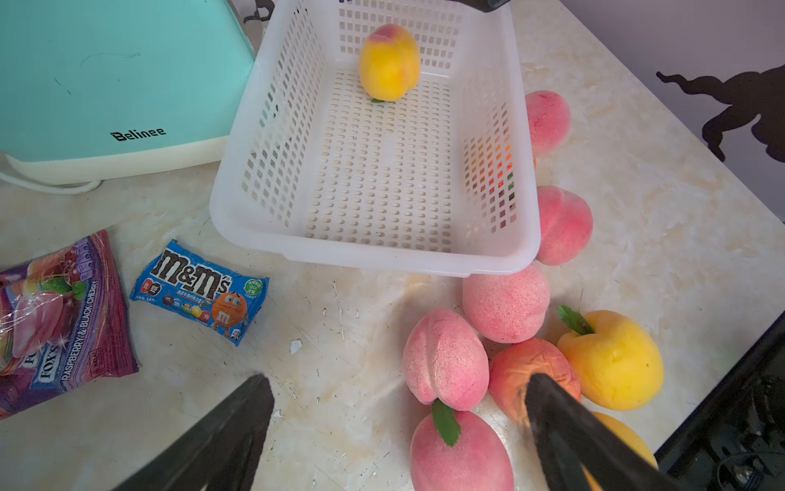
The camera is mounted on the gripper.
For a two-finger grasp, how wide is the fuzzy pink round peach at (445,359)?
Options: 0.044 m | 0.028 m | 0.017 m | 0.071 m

0.071 m

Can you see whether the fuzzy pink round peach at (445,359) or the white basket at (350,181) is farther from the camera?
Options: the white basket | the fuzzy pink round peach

the white basket

